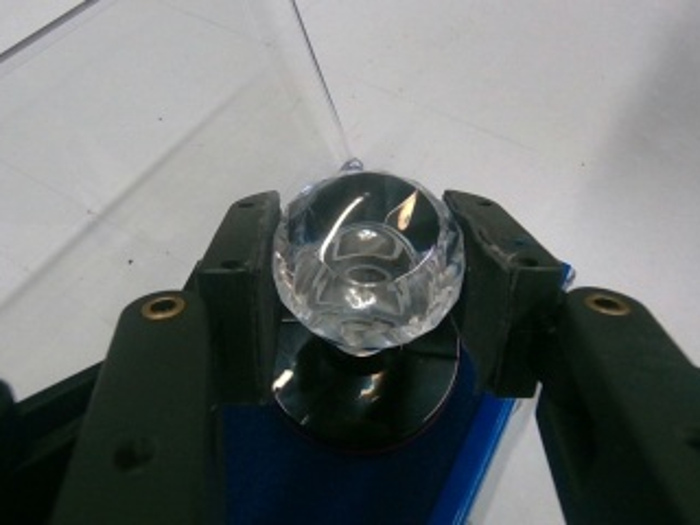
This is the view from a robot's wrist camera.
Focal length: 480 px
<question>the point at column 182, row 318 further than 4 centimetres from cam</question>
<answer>Yes.</answer>
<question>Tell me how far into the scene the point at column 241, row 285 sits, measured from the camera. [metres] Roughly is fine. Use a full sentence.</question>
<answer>In camera coordinates, the point at column 241, row 285 has a depth of 0.08 metres.</answer>
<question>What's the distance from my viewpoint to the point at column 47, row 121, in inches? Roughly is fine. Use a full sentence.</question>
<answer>The distance between the lens and the point at column 47, row 121 is 8 inches.</answer>
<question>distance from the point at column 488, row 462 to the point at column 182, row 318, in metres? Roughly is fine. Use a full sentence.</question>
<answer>The real-world distance between the point at column 488, row 462 and the point at column 182, row 318 is approximately 0.09 metres.</answer>
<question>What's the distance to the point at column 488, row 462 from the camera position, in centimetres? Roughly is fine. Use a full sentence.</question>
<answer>The estimated depth of the point at column 488, row 462 from the camera is 12 centimetres.</answer>
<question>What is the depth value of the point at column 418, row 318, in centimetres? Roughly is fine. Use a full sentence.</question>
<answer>The depth of the point at column 418, row 318 is 8 centimetres.</answer>
